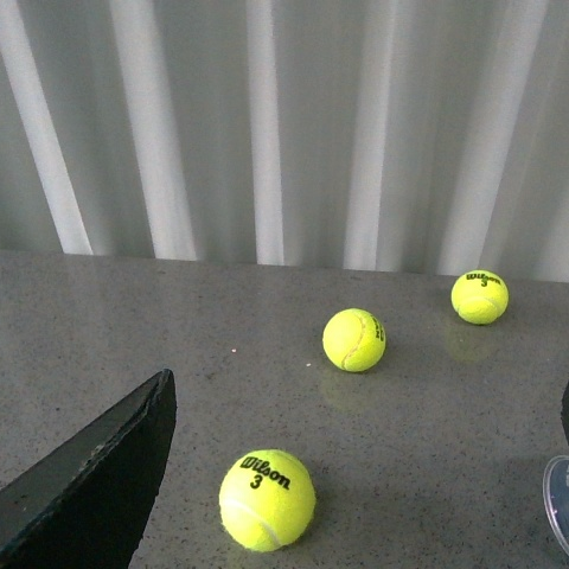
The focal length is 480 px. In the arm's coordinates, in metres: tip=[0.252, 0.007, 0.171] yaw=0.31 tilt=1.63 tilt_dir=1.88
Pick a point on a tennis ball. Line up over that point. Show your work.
Tennis ball: at (268, 500)
Where the gripper would land: below the picture
Offset right in the picture ≈ -0.039 m
Offset up in the picture ≈ 0.138 m
Picture right, in the arm's axes = (cos(yaw), sin(yaw)) = (cos(0.31), sin(0.31)) = (0.952, 0.305)
Picture up, in the arm's axes = (-sin(yaw), cos(yaw)) = (-0.305, 0.952)
Move = offset right × picture right + offset up × picture up = -0.039 × (0.952, 0.305) + 0.138 × (-0.305, 0.952) = (-0.079, 0.119) m
Target = tip + move = (0.252, 0.007) + (-0.079, 0.119) = (0.173, 0.126) m
Distance to move = √((-0.079)² + 0.119²) = 0.143 m
Lined up to begin with (within 0.02 m)? 0.143 ≥ 0.02, so no
